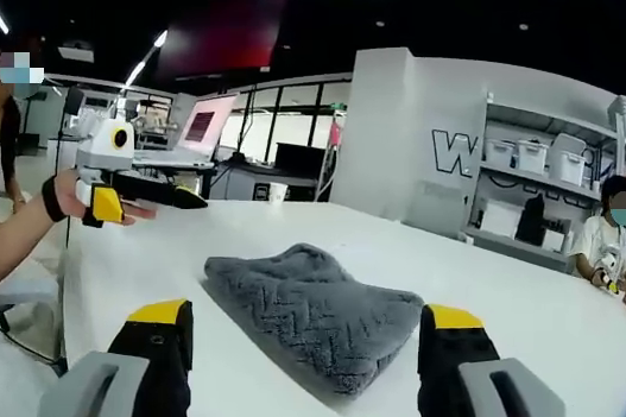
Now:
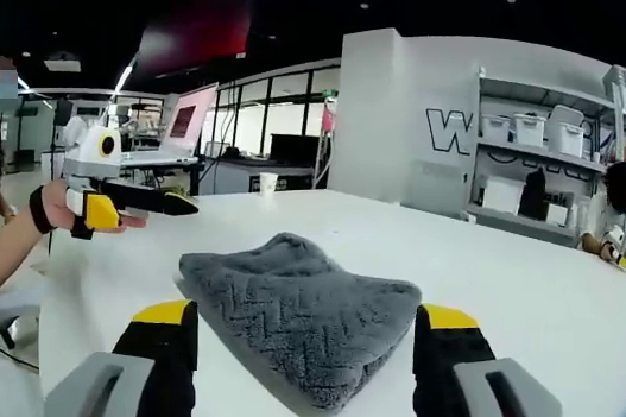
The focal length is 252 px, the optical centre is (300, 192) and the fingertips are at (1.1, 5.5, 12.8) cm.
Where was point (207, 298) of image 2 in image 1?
[235, 299]
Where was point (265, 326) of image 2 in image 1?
[295, 324]
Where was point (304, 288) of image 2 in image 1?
[328, 293]
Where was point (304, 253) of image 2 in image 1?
[322, 263]
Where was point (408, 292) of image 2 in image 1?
[413, 302]
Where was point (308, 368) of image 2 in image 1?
[334, 359]
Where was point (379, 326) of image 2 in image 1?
[391, 327]
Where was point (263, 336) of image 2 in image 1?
[293, 333]
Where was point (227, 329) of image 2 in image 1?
[256, 327]
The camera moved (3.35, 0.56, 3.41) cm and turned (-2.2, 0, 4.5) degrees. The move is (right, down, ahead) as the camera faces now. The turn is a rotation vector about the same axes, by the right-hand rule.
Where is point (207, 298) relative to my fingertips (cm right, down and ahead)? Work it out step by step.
In image 1: (235, 299)
Lens distortion: too large to triangulate
Depth ≈ 24.3 cm
Right of the camera ≈ -10.1 cm
Down from the camera ≈ 11.6 cm
From the fingertips = (right, down, depth) − fingertips = (-10.1, 11.6, 24.3) − (1.1, 5.5, 12.8) = (-11.2, 6.1, 11.5) cm
Would closing now pinch that exact spot? no
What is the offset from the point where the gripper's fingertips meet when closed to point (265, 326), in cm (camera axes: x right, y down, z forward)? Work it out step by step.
In image 1: (295, 324)
Lens distortion: too large to triangulate
Depth ≈ 18.5 cm
Right of the camera ≈ -2.9 cm
Down from the camera ≈ 11.0 cm
From the fingertips = (right, down, depth) − fingertips = (-2.9, 11.0, 18.5) − (1.1, 5.5, 12.8) = (-4.0, 5.5, 5.7) cm
Would closing now pinch that exact spot? no
